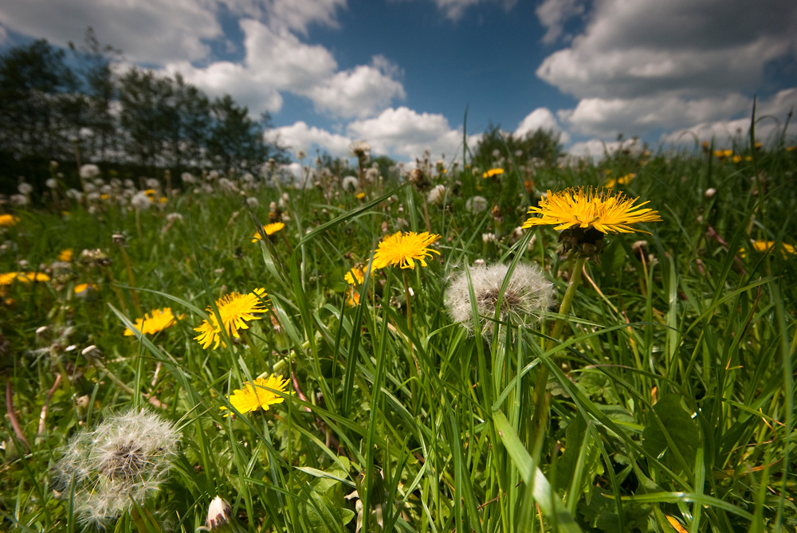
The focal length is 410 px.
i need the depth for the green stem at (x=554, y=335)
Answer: Estimated at 5.4 inches.
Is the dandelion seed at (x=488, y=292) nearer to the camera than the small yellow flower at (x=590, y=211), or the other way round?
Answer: The small yellow flower is in front.
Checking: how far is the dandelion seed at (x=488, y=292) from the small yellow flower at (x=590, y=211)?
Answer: It's about 2.2 inches.
